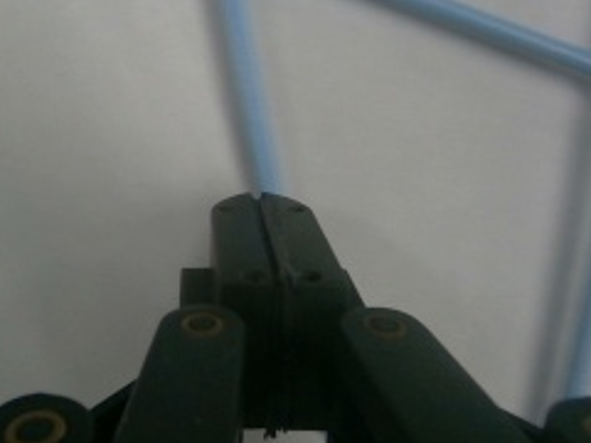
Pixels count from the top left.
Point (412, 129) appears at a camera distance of 12.4 centimeters.
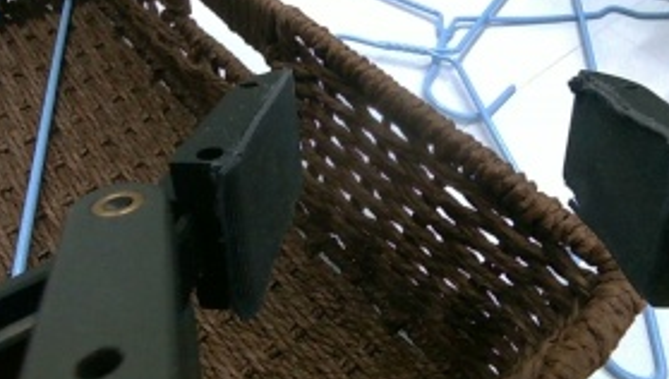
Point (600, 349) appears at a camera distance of 11.0 centimeters.
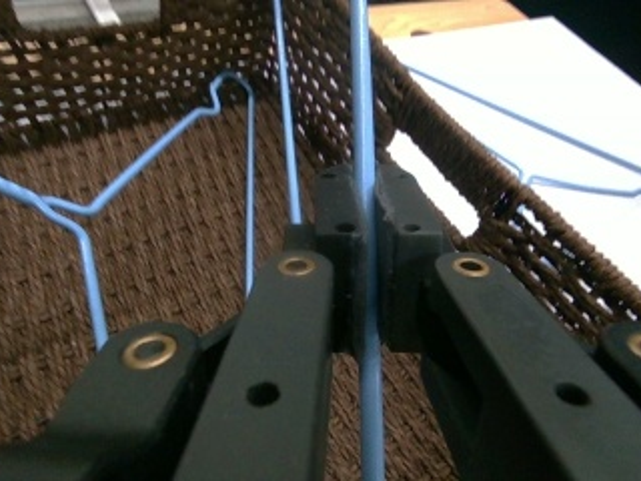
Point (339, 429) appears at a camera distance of 22.7 centimeters.
